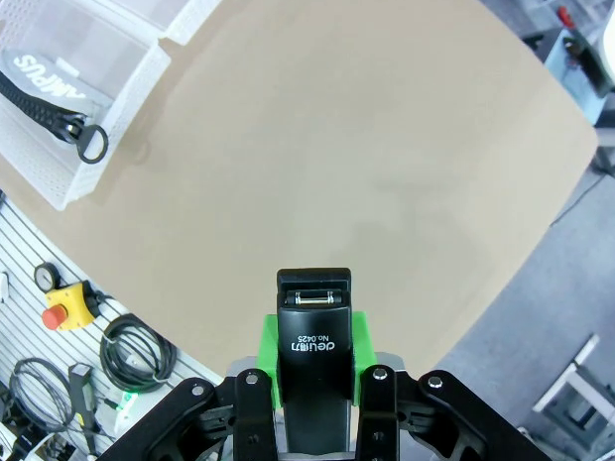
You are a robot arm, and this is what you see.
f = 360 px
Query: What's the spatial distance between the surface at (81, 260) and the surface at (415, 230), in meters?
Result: 0.434m.
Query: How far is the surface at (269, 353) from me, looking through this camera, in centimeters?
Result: 12.0cm.
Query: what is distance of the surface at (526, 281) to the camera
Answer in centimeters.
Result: 138.2cm.
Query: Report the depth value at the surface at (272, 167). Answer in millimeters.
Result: 398mm.
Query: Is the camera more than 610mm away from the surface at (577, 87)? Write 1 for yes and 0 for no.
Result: 1
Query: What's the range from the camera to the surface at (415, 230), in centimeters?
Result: 41.2cm.
